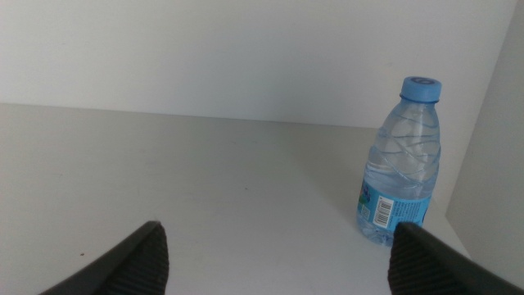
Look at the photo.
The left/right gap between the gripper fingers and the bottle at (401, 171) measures 11.9cm right.
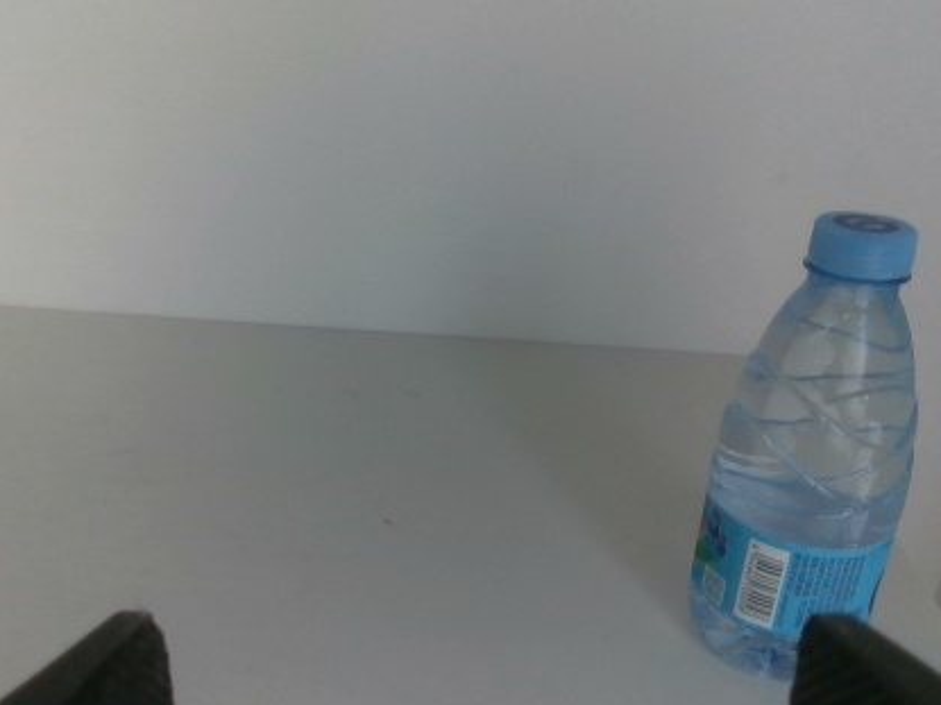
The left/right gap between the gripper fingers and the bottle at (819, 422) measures 11.8cm right.
